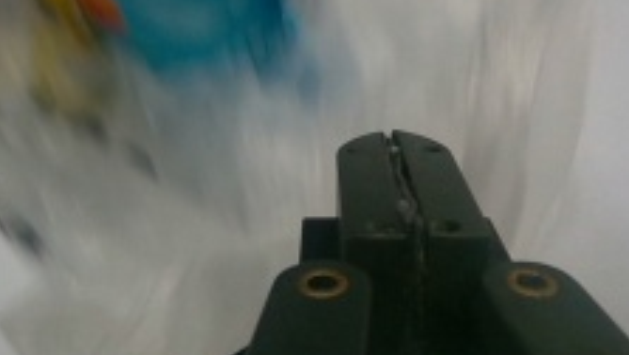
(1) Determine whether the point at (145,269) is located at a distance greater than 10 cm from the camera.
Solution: yep
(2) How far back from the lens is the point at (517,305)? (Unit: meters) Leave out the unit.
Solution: 0.067
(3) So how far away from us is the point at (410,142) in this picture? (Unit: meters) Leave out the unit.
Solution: 0.117
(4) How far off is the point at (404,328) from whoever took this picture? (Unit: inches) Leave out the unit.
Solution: 3.2
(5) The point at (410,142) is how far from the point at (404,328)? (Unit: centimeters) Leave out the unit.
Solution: 4.5
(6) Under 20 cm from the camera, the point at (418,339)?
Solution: yep
